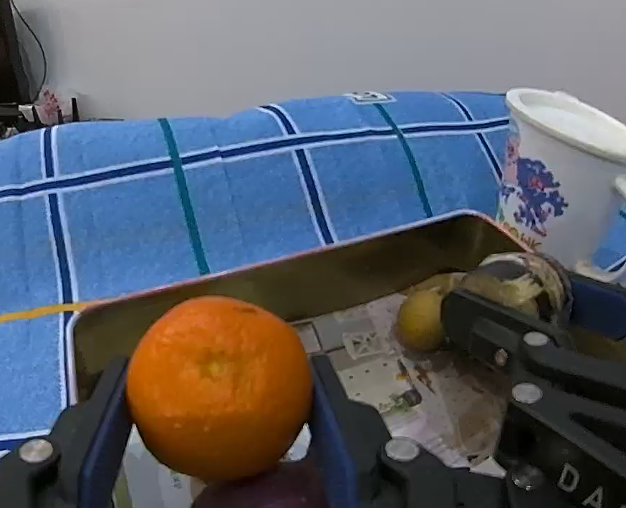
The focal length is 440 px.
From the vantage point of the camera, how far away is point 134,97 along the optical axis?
4.384 feet

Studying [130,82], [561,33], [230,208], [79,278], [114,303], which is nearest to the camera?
[114,303]

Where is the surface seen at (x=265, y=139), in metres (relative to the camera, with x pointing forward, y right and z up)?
(0.268, -0.028, 0.072)

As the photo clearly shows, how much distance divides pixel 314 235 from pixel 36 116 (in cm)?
141.8

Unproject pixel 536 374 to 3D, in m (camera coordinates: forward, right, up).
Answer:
(0.099, 0.058, -0.030)

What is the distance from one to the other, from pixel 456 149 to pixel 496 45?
88.0 centimetres

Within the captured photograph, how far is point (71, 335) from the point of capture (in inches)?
5.26

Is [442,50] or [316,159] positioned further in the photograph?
[442,50]

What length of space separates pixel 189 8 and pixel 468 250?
4.022 ft

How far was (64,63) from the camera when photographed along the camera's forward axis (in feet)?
4.30

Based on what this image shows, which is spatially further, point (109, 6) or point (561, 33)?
point (109, 6)

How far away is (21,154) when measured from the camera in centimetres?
22.9

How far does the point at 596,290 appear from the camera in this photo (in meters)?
0.14

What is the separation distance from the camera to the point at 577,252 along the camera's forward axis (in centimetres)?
23.7

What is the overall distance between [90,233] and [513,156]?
25.5 cm

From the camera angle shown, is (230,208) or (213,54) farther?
(213,54)

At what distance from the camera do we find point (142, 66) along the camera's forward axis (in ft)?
4.14

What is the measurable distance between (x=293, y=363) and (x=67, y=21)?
1.63 m

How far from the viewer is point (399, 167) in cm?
29.1

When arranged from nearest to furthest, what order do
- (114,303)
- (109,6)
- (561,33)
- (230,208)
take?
1. (114,303)
2. (230,208)
3. (561,33)
4. (109,6)

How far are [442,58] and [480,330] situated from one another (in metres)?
1.09

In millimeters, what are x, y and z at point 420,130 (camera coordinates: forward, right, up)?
(307, 82, 89)

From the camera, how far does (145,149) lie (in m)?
0.25
